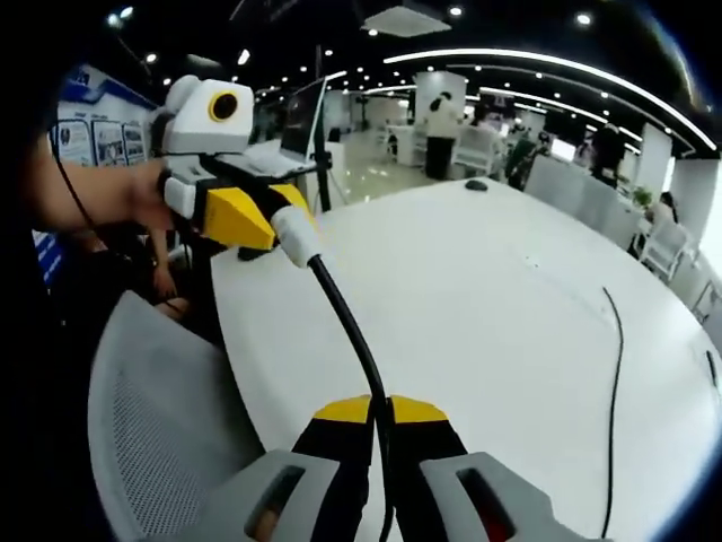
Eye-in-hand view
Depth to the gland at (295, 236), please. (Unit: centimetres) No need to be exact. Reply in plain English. Along the camera's viewing axis, the gland at (295, 236) is 11 centimetres out.
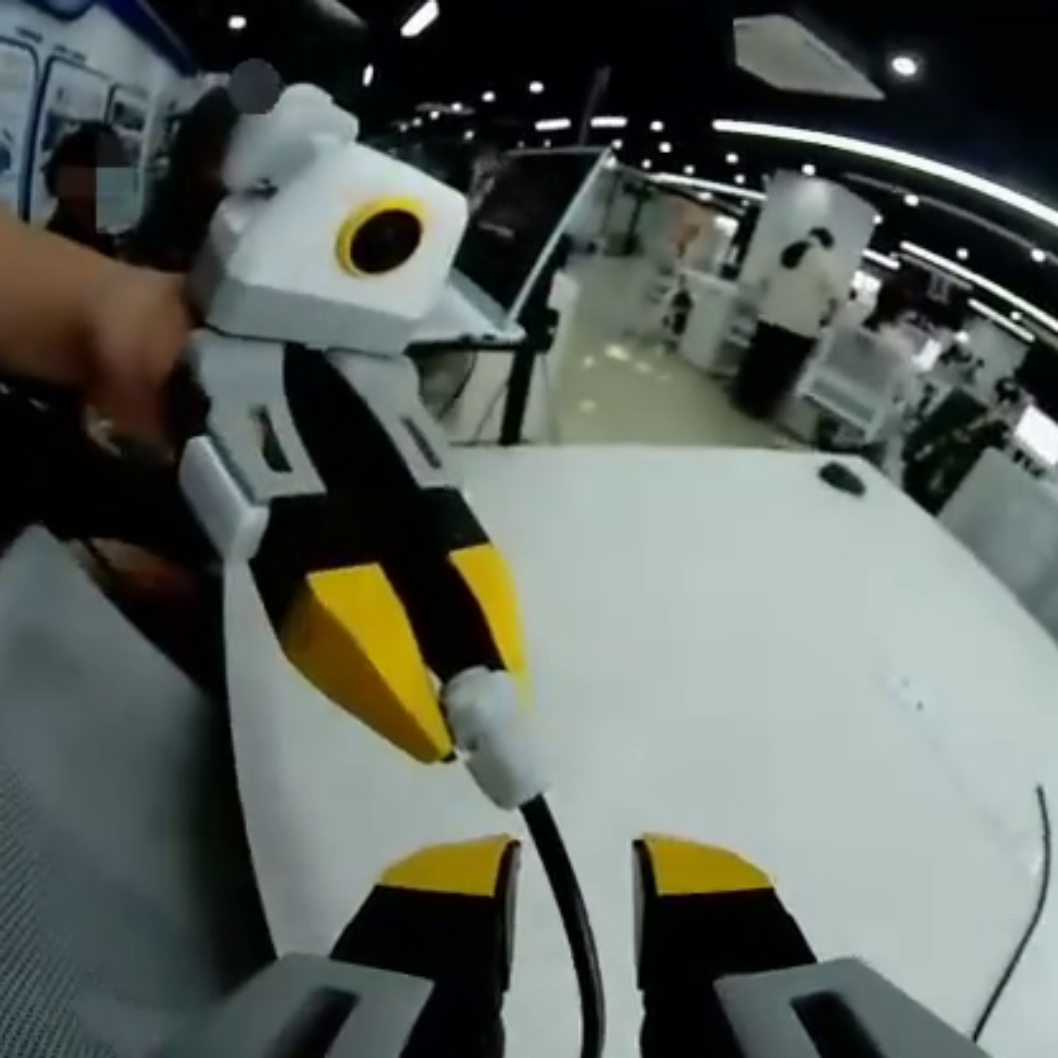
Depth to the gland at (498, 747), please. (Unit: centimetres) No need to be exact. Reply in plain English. Along the camera's viewing axis, the gland at (498, 747) is 12 centimetres out.
